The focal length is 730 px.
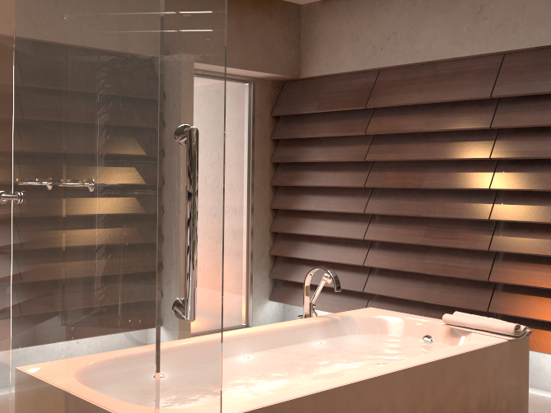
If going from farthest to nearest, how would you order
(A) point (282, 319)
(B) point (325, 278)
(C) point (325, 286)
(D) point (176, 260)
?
(A) point (282, 319) > (C) point (325, 286) > (B) point (325, 278) > (D) point (176, 260)

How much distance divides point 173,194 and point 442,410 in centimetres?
179

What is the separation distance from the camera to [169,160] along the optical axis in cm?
154

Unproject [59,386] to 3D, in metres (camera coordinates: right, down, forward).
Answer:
(-0.44, 0.37, 1.48)

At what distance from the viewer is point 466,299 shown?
472 cm

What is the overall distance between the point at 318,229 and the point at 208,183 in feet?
13.4

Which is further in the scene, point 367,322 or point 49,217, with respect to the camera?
point 367,322

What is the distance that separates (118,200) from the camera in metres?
1.50

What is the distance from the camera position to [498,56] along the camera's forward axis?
4.66m

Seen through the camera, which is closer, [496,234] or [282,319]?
[496,234]

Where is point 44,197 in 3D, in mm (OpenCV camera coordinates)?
(-465, -19, 1455)

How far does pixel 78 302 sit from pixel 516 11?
3798 mm

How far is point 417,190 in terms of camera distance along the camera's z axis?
505 cm

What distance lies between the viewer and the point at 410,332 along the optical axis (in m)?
3.66

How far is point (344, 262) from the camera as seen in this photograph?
17.7ft

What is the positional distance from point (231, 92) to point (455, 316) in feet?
9.47

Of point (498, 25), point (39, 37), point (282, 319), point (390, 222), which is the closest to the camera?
point (39, 37)

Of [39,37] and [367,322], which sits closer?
[39,37]

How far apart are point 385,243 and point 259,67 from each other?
1.61 metres

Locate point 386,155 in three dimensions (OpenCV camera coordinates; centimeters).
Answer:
(78, -36, 513)

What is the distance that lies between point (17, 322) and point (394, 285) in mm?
3939

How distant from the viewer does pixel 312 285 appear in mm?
5769

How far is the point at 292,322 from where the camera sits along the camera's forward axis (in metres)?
3.50
